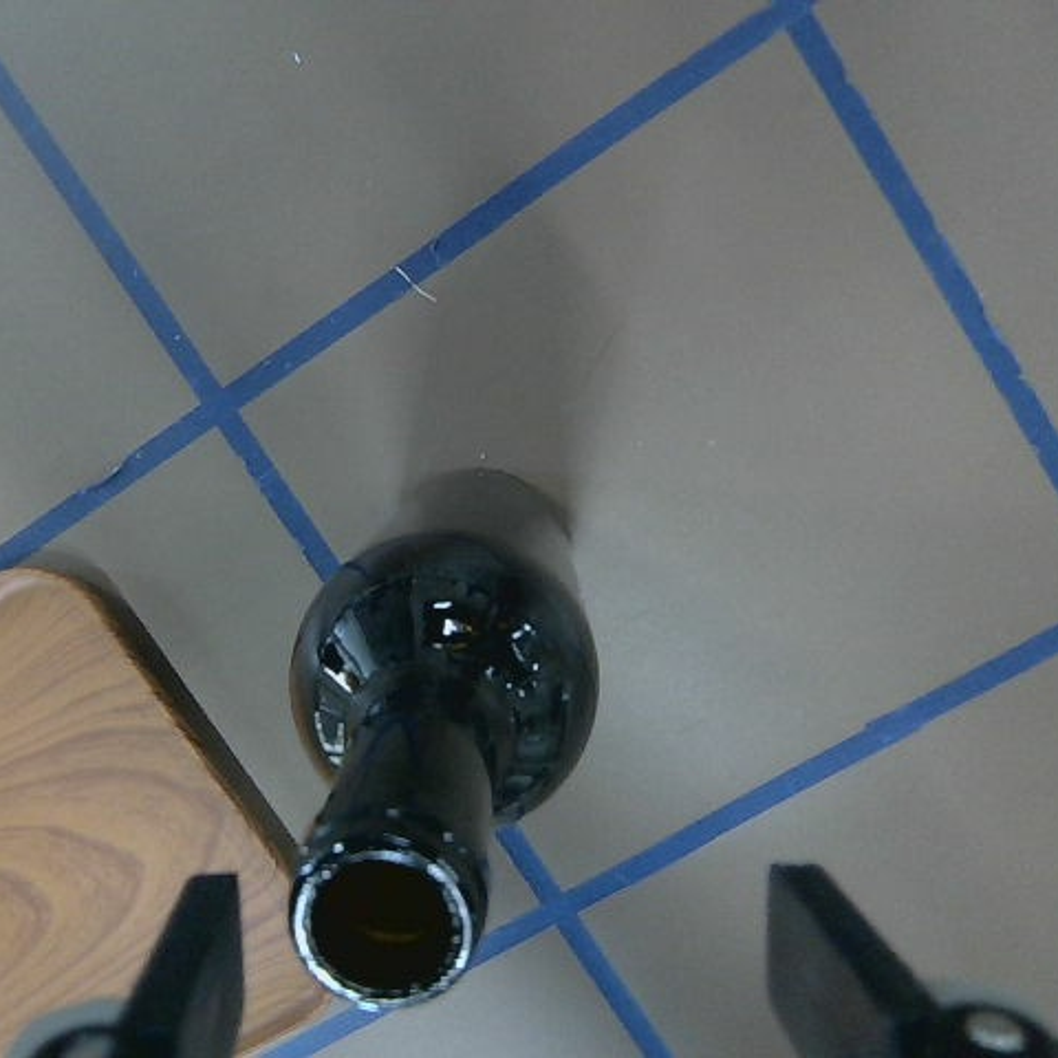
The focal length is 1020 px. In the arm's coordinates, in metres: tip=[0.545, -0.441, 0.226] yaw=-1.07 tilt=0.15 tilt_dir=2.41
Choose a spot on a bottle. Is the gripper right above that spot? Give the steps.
Bottle: pixel (446, 677)
Spot straight below the gripper: (516, 786)
Offset right in the picture ≈ -0.014 m
Offset up in the picture ≈ 0.025 m
Picture right, in the arm's axes = (cos(yaw), sin(yaw)) = (cos(-1.07), sin(-1.07)) = (0.480, -0.877)
Picture up, in the arm's axes = (-sin(yaw), cos(yaw)) = (0.877, 0.480)
Move = offset right · picture right + offset up · picture up = -0.014 · (0.480, -0.877) + 0.025 · (0.877, 0.480) = (0.015, 0.024) m
Target = tip + move = (0.545, -0.441) + (0.015, 0.024) = (0.560, -0.417) m
Distance to move = √(0.015² + 0.024²) = 0.028 m
Lined up (within 0.02 m)? 0.028 ≥ 0.02, so no
